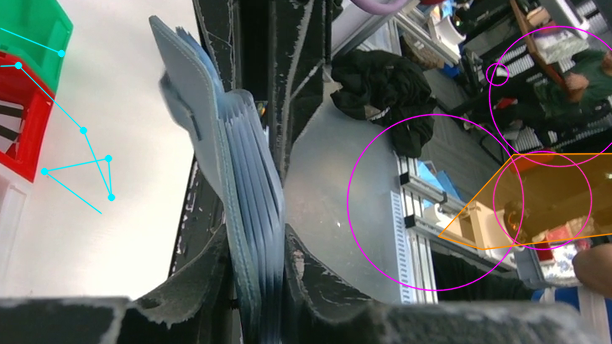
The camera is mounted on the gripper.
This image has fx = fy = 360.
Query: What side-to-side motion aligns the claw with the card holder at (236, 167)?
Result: Probably 0.6 centimeters left.
